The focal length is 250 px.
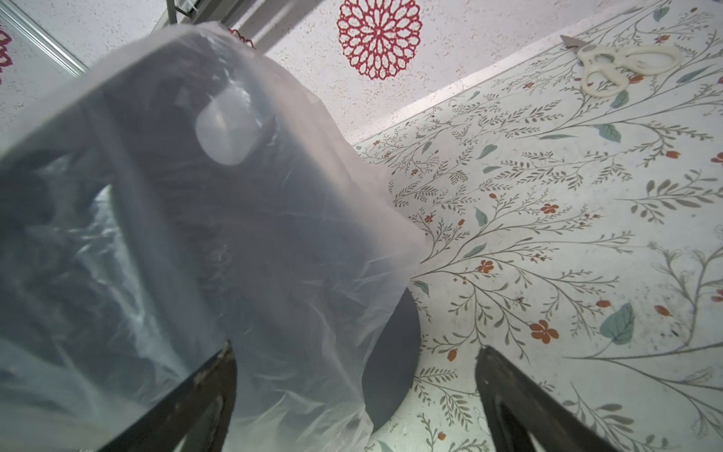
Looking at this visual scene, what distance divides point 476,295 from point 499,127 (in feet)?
0.867

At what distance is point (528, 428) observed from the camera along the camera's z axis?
68 mm

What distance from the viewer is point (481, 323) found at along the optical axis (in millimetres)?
252

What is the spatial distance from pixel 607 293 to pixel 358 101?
579 mm

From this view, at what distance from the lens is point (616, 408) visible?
0.175 metres

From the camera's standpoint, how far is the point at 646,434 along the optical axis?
0.533 ft

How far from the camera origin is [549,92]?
0.380 metres

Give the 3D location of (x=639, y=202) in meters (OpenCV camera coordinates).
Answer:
(0.265, -0.017, 0.238)

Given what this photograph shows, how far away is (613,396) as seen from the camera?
0.179 meters

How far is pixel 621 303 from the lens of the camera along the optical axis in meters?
0.205

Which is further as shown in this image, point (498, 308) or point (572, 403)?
point (498, 308)

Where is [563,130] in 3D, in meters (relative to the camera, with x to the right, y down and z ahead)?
(0.267, -0.111, 0.329)

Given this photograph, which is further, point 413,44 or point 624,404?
point 413,44

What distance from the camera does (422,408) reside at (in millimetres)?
237

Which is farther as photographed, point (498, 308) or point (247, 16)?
point (247, 16)

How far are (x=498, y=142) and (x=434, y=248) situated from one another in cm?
18.6

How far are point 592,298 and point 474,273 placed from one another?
9.9 centimetres
